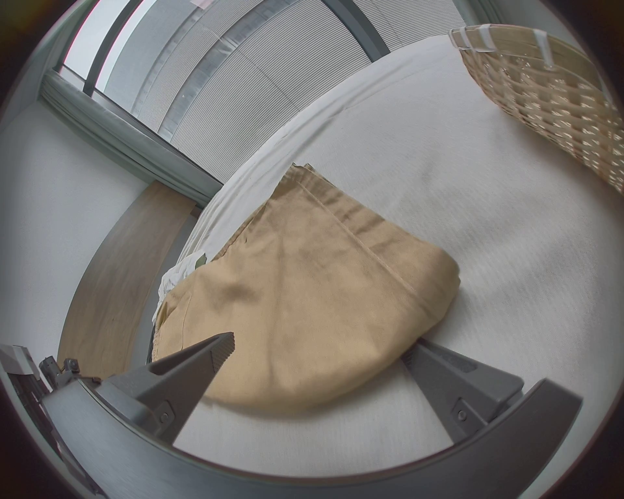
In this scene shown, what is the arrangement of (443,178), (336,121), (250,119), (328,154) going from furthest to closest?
(250,119), (336,121), (328,154), (443,178)

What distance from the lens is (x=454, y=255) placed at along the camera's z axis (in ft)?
0.230

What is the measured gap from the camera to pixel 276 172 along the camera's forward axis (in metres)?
0.328

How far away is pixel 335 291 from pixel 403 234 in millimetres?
52

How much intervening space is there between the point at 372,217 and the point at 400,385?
99mm

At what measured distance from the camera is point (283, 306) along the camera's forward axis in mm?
118

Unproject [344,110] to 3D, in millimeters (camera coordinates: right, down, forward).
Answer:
(67, -294, 288)

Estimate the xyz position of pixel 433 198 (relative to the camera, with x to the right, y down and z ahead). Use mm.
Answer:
(78, -33, 91)

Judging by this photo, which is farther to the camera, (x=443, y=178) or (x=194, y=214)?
(x=194, y=214)

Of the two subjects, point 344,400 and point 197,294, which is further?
point 197,294

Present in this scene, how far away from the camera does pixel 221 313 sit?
0.159 metres

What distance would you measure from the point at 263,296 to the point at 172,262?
111.9cm

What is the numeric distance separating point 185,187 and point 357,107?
1.286 metres

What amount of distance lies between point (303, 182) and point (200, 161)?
1.287 meters

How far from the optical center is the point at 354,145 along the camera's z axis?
0.618 feet

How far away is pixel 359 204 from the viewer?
12.2 centimetres

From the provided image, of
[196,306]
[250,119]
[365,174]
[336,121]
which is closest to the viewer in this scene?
[365,174]

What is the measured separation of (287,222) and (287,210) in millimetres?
20

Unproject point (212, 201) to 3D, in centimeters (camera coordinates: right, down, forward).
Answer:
(-67.8, -32.9, 102.0)

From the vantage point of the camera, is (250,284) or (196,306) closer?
(250,284)

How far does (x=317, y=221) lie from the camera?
140mm

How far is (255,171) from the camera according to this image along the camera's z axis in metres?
0.491

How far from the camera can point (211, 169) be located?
1068mm
